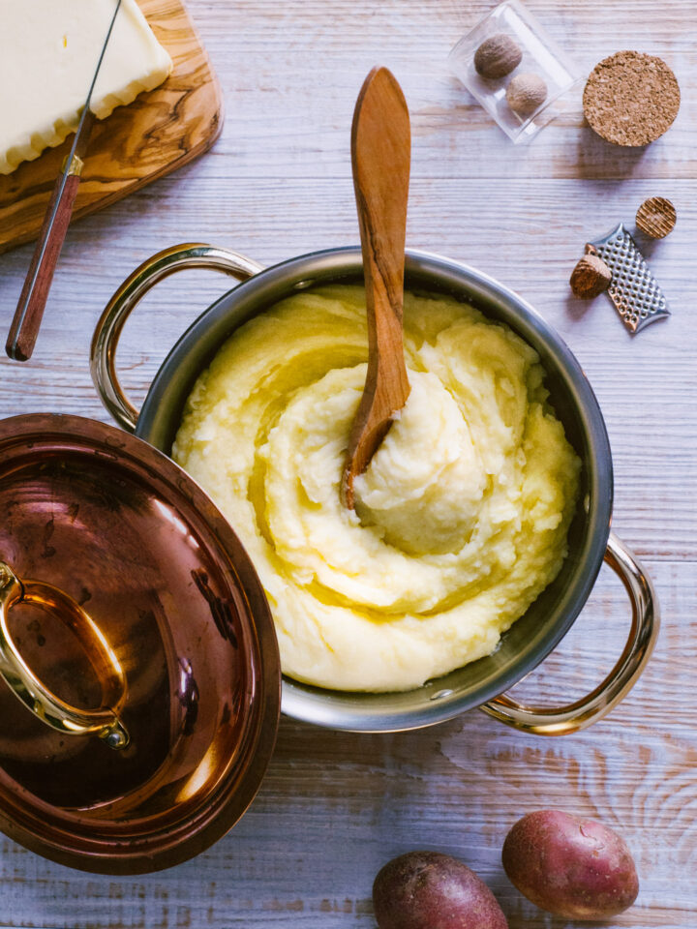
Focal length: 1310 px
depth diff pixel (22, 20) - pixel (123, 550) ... 10 centimeters
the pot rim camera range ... 60 centimeters
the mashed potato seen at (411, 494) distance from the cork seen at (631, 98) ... 25 centimeters
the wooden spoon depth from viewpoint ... 57 centimeters
